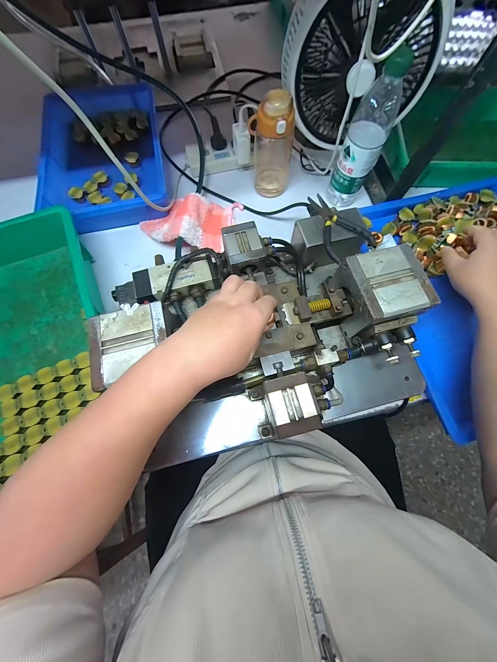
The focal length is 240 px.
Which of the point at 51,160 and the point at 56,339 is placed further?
the point at 51,160

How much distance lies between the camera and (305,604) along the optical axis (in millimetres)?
156

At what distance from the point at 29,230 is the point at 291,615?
0.63 meters

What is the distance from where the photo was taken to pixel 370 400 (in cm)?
34.9

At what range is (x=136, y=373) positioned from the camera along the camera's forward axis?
20.3cm

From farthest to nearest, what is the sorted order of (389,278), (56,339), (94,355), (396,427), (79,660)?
(396,427) → (56,339) → (389,278) → (94,355) → (79,660)

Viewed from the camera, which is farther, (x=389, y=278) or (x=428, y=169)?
(x=428, y=169)

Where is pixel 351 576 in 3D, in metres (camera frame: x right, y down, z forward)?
(0.072, 0.170, 0.165)

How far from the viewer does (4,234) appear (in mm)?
417

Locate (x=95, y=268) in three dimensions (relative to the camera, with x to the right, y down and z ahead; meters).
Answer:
(-0.300, -0.122, 0.467)

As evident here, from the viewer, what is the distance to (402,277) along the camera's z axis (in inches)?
12.16

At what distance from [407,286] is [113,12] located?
82.0 cm

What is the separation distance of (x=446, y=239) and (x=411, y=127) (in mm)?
308

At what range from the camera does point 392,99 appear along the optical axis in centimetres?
34.7

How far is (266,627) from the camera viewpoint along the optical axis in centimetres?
14.6

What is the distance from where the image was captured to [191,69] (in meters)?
0.66

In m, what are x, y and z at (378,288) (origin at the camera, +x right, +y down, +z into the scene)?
(0.165, -0.054, 0.303)

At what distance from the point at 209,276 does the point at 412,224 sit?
1.345 feet

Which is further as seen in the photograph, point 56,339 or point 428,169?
point 428,169

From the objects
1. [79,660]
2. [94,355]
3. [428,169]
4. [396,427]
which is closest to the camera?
[79,660]

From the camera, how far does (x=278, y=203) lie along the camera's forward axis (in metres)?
0.55

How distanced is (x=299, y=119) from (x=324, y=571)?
626mm

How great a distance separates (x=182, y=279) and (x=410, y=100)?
488 millimetres
